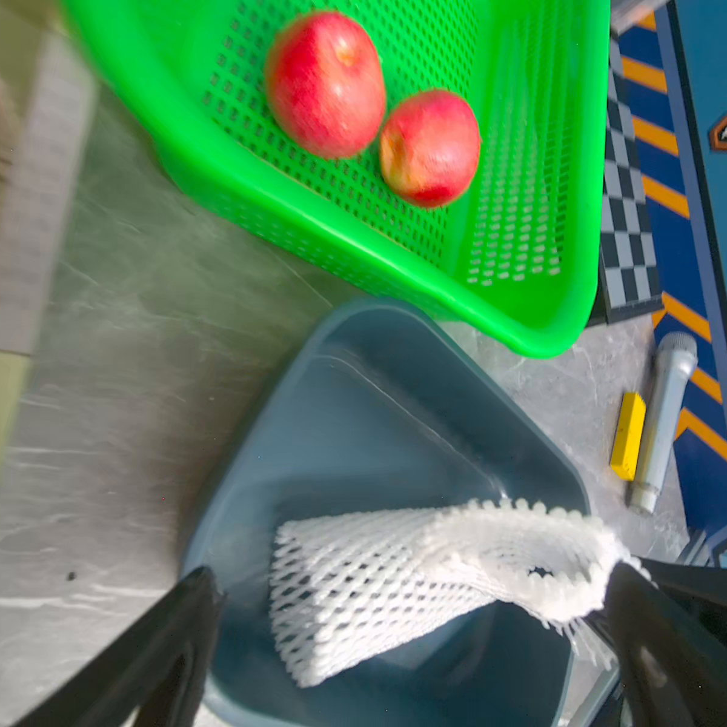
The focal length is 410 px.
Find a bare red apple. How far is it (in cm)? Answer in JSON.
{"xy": [325, 74], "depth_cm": 19.0}
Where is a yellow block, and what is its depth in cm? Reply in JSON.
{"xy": [623, 463], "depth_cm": 43.7}
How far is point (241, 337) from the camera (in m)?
0.208
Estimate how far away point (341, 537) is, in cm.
19.6
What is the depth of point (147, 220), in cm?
18.6
